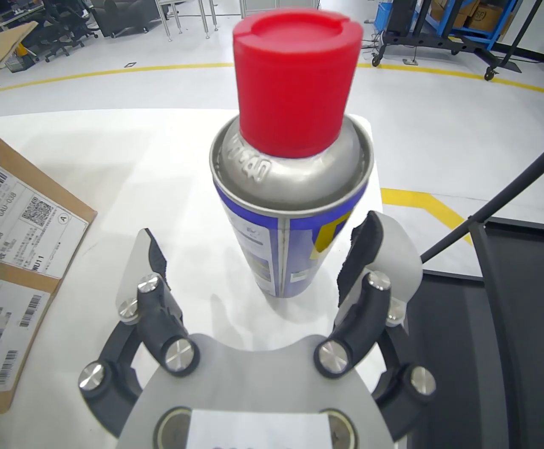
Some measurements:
**Question:** Where along the depth axis is point <363, 374>, counting from the camera? Tell me briefly.
**Answer:** That's 15.9 centimetres.

**Question:** Where along the depth axis is the spray can located at <293, 200>, counting from the camera? Tell me briefly.
**Answer:** That's 6.5 centimetres.

**Question:** Where along the depth axis is point <443, 366>, counting from the camera? Tell me briefly.
**Answer:** That's 52.2 centimetres.

**Question:** Where along the depth axis is point <87, 59>, counting from the camera? Tell me briefly.
**Answer:** That's 256.3 centimetres.

**Question:** Where along the depth axis is point <317, 343>, counting from the camera? Tell me briefly.
**Answer:** That's 6.1 centimetres.

